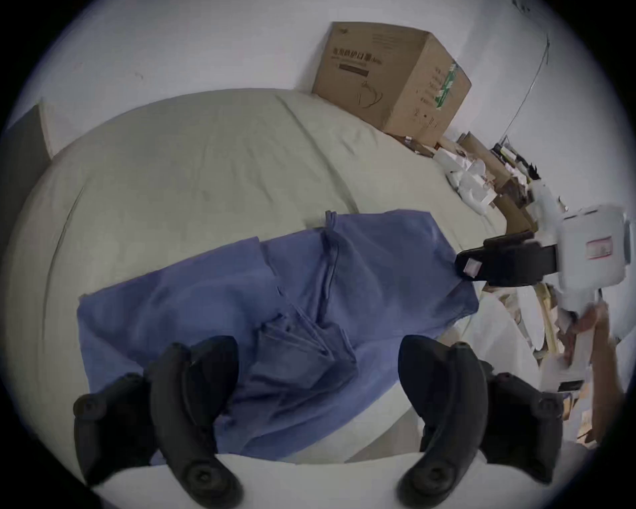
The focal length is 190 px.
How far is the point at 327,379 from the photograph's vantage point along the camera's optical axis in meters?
0.120

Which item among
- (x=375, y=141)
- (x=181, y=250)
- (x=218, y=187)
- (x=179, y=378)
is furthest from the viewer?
(x=375, y=141)

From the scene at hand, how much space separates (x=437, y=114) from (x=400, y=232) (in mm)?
913

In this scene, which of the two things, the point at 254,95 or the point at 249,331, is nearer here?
the point at 249,331

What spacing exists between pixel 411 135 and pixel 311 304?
0.930 m

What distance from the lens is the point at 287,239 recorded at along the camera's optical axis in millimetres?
183

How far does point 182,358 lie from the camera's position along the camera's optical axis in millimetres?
55

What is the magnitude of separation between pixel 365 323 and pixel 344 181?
23.3cm

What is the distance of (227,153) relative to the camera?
265 millimetres

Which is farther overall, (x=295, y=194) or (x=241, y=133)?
(x=241, y=133)

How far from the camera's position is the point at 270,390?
108mm

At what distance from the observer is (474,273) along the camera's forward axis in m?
0.168

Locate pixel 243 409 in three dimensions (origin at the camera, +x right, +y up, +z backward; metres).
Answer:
(-0.052, -0.107, -0.095)

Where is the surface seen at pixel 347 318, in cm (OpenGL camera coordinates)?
(2.4, -5.2, -14.9)

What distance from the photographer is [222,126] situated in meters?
0.326

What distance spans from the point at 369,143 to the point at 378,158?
0.093 m

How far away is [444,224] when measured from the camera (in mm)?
333

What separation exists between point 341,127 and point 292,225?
45.1 centimetres

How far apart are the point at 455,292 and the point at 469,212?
16.83 inches

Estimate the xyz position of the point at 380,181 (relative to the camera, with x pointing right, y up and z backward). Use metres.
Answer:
(0.122, 0.141, -0.339)

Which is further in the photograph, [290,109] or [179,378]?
[290,109]

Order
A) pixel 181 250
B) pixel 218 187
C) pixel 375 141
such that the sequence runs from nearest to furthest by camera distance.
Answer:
pixel 181 250, pixel 218 187, pixel 375 141

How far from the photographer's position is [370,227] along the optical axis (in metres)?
0.211
